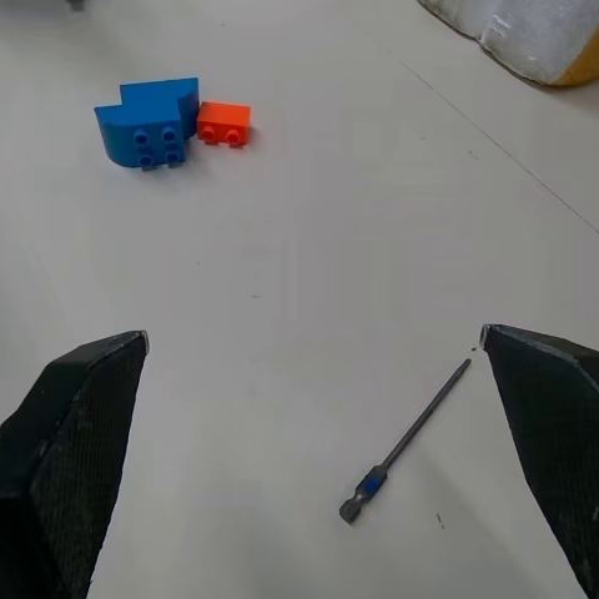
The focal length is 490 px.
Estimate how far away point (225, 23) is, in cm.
37.3
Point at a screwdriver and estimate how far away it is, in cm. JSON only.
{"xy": [374, 479], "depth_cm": 19.8}
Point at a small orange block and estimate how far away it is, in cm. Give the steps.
Pixel: (221, 121)
Endpoints: (197, 122), (248, 125)
Apparent size = √((248 - 197)² + (125 - 122)²) = 51 px
Physical size ≈ 3.1 cm
Depth = focal length × physical size / apparent size = 490 × 3.1 / 51 = 29.8 cm
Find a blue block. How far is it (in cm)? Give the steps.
Pixel: (146, 130)
Endpoints: (145, 82), (153, 168)
Apparent size = √((153 - 145)² + (168 - 82)²) = 86 px
Physical size ≈ 5.1 cm
Depth = focal length × physical size / apparent size = 490 × 5.1 / 86 = 29.1 cm
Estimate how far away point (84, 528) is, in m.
0.070
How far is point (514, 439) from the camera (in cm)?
9.1
